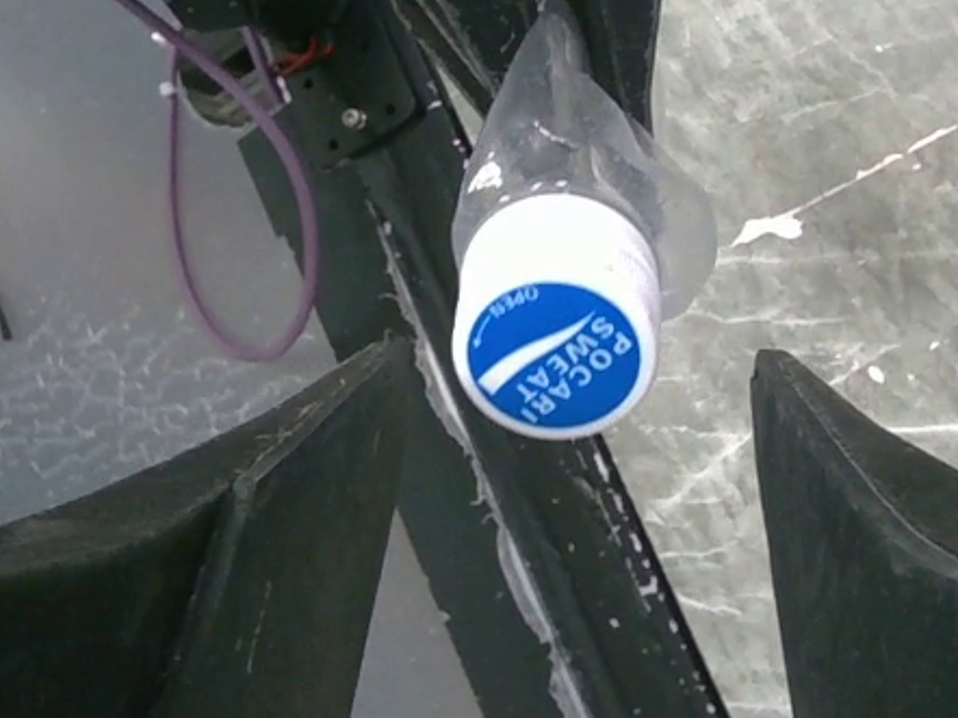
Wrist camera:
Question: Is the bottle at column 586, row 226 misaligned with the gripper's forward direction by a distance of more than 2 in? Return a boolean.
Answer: False

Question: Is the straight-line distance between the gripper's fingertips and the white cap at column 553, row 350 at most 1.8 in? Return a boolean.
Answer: True

